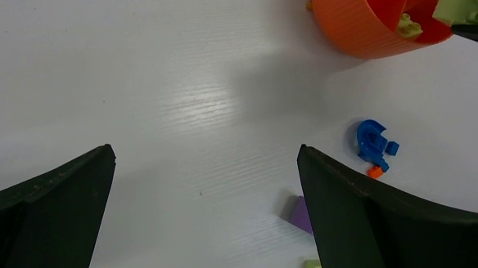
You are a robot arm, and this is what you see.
Suppose someone at the camera is told the tiny blue lego seen at (372, 141) is leftward of the purple brick seen at (300, 220). Were they told the truth?
(1) no
(2) yes
1
In the camera's view, which way would the tiny blue lego seen at (372, 141) need to slide to line up with the purple brick seen at (300, 220): left or right?
(1) right
(2) left
2
